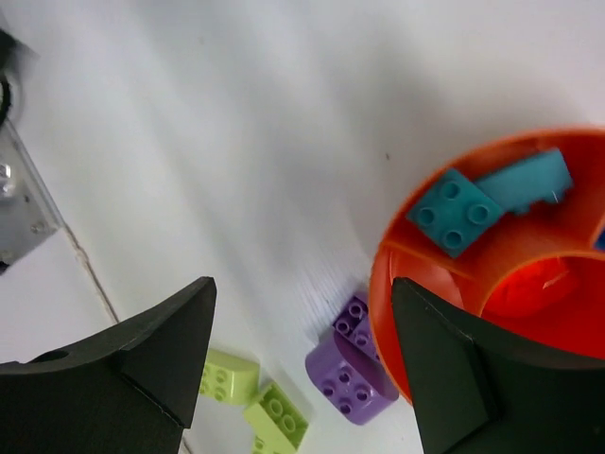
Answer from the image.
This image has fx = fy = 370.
Prompt: Knock the teal bricks seen at 492,199 into the purple bricks seen at 354,363: which way does the purple bricks seen at 354,363 go on camera, left or right?
Response: left

Prompt: If I flick the teal bricks seen at 492,199 sideways toward whichever left-or-right border of the image is farthest, does it go left or right?
Response: left

Prompt: A tray lid slides in from the camera's right side. Which is hidden last: the yellow-green bricks seen at 256,398 or the purple bricks seen at 354,363?
Response: the yellow-green bricks

